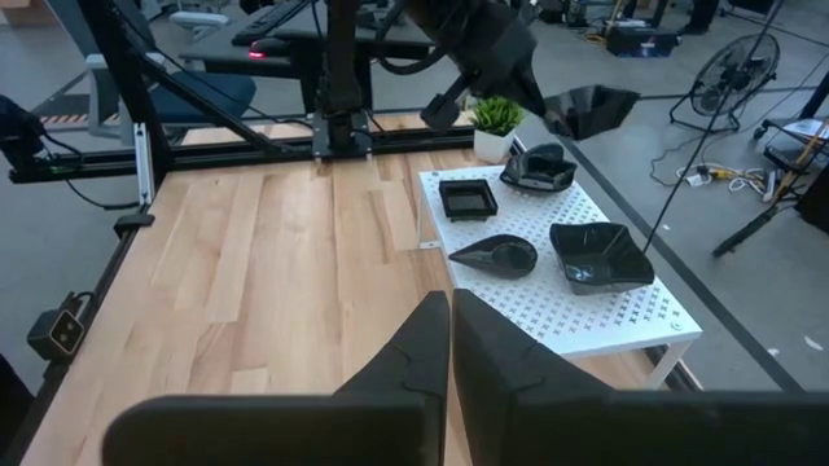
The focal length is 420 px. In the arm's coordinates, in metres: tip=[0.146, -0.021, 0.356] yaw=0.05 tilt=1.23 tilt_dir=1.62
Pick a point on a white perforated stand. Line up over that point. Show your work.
White perforated stand: pixel (614, 322)
Going straight down, the gripper lands: below the image
Offset right in the image: about 0.189 m
Offset up in the image: about 0.183 m
Image right, in the arm's axes = (cos(yaw), sin(yaw)) = (cos(0.05), sin(0.05)) = (0.999, 0.050)
Image up, in the arm's axes = (-sin(yaw), cos(yaw)) = (-0.050, 0.999)
Move = offset right * image right + offset up * image up = 0.189 * (0.999, 0.050) + 0.183 * (-0.050, 0.999) = (0.180, 0.192) m
Target = tip + move = (0.146, -0.021) + (0.180, 0.192) = (0.326, 0.171) m
Length of the move = sqrt(0.180^2 + 0.192^2) = 0.263 m
Lined up to begin with (within 0.02 m)? 0.263 >= 0.02, so no
